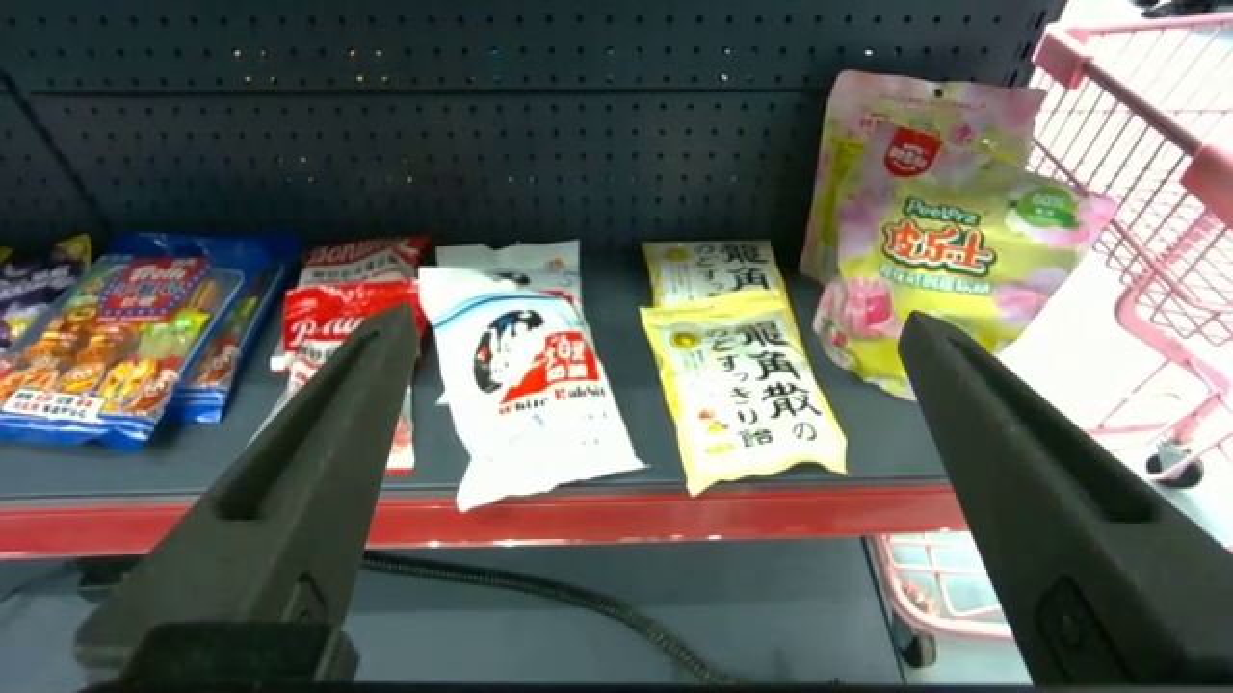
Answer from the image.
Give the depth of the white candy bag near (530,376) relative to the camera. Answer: 0.458 m
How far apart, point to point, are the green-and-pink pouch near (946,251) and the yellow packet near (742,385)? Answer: 0.171 m
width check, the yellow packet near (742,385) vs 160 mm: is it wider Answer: No
